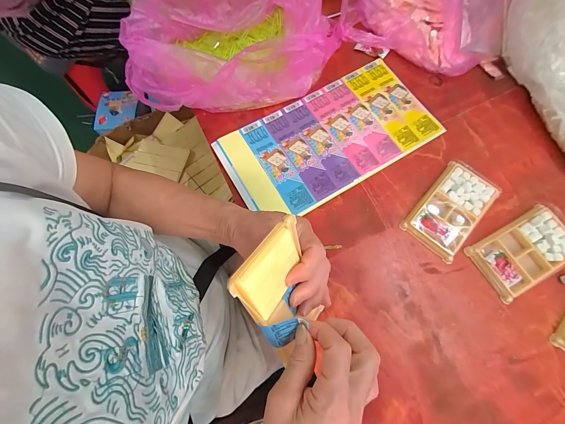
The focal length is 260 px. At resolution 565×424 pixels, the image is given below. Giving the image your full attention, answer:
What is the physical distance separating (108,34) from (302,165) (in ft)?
2.850

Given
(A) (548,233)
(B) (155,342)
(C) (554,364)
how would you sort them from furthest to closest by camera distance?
1. (A) (548,233)
2. (C) (554,364)
3. (B) (155,342)

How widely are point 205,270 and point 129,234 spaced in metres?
0.152

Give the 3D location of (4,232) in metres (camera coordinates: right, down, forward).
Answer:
(-0.161, 0.012, 0.153)

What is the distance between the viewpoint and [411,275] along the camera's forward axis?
1.169ft

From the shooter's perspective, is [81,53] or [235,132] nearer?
[235,132]

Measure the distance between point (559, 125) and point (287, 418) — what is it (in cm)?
55.2

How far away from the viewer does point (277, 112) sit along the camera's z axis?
1.454 feet

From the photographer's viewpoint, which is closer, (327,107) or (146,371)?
(146,371)

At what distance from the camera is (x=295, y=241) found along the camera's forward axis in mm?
233

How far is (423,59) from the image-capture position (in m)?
0.460

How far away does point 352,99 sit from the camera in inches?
17.67

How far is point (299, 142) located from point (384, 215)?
0.173m

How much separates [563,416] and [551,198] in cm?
28.1

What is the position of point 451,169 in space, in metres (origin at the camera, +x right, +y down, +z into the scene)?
(0.254, -0.064, 0.398)

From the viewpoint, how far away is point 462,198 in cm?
38.0

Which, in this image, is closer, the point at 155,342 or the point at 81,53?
the point at 155,342

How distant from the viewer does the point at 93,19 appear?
81.2 centimetres

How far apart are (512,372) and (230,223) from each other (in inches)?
14.98

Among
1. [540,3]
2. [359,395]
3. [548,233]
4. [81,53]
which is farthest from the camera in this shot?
[81,53]

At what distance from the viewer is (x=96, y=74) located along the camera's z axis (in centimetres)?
107.3

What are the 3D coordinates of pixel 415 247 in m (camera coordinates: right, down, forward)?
(0.185, 0.049, 0.369)

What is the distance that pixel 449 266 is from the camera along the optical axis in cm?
35.9
